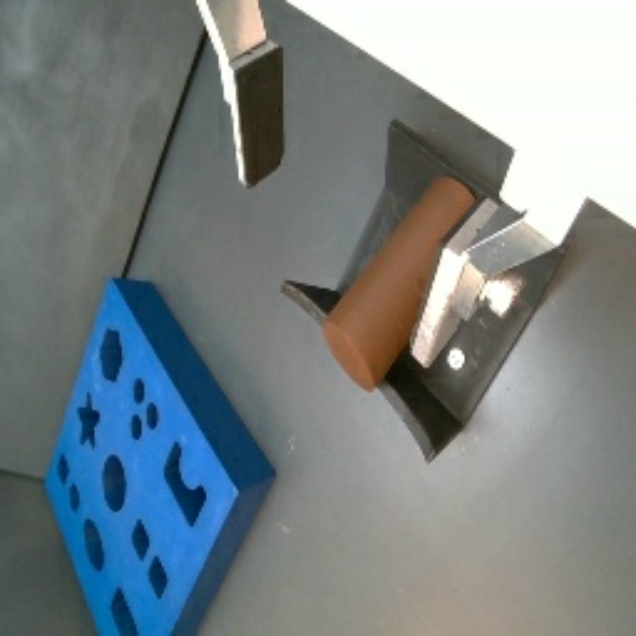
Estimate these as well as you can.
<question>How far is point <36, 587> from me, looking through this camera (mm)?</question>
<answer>The depth is 463 mm.</answer>
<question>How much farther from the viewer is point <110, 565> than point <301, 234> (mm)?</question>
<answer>57 mm farther.</answer>
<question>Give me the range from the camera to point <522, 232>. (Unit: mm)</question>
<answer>Around 96 mm.</answer>
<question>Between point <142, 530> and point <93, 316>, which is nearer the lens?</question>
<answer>Point <142, 530> is closer to the camera.</answer>
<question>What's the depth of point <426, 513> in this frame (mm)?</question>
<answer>That's 274 mm.</answer>
